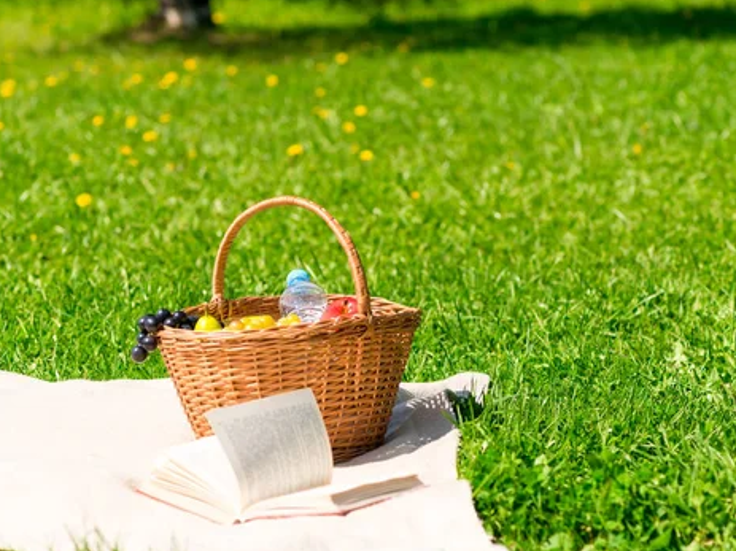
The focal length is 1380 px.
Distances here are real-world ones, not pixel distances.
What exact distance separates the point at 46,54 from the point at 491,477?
391 inches

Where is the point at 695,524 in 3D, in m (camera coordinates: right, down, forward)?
(0.72, 0.55, 3.05)

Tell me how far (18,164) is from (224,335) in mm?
4341

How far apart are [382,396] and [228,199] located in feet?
11.0

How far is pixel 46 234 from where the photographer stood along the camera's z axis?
20.5ft

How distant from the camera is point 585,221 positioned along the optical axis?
20.8ft

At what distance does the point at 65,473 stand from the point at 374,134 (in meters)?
5.29

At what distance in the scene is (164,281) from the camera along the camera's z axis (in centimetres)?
538

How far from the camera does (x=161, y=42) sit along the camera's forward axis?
1253cm

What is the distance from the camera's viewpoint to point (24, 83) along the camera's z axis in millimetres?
10733

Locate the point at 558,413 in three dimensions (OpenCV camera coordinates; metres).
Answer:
(0.50, 0.36, 3.63)

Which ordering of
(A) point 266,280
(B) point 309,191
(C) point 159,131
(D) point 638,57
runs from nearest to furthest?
(A) point 266,280 → (B) point 309,191 → (C) point 159,131 → (D) point 638,57

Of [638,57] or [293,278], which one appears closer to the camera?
[293,278]

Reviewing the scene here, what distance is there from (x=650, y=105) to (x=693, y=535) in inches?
249

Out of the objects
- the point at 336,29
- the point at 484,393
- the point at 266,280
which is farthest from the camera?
the point at 336,29

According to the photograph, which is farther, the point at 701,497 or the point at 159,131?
the point at 159,131

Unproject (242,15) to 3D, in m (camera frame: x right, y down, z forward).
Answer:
(-1.30, -2.70, 14.29)

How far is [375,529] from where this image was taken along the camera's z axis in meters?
3.05

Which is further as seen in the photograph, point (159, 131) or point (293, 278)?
point (159, 131)

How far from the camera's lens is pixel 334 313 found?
370cm

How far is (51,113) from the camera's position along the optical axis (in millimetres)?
9159

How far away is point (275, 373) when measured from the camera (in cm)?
345

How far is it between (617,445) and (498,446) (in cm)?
32
